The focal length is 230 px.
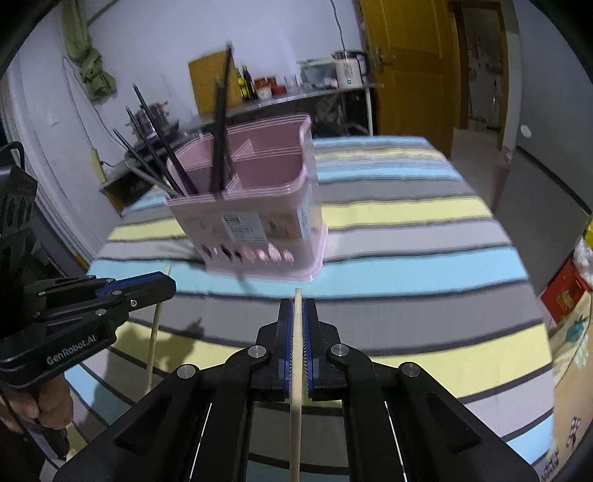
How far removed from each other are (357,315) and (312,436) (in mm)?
115

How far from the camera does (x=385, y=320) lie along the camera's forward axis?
185 mm

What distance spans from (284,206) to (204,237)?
10.4cm

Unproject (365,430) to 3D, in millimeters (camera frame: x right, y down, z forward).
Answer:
(18, 47, 43)

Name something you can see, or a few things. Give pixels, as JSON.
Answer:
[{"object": "yellow door", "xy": [408, 67]}]

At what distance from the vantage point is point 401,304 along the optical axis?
190mm

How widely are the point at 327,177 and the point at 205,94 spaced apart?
142.4cm

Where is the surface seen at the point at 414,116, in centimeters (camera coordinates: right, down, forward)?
(88.8, -98.4, 131.7)

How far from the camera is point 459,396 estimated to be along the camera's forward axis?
119 millimetres

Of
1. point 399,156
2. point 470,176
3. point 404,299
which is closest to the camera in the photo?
point 404,299

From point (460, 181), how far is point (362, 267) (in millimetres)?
244

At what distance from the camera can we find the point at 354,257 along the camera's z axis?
0.240 m

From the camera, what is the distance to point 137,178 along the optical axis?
1.194 m

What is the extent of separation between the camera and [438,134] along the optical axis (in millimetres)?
1465

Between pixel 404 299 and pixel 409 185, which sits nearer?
pixel 404 299

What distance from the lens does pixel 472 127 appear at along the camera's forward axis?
2132 millimetres

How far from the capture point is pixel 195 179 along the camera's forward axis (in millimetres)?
225
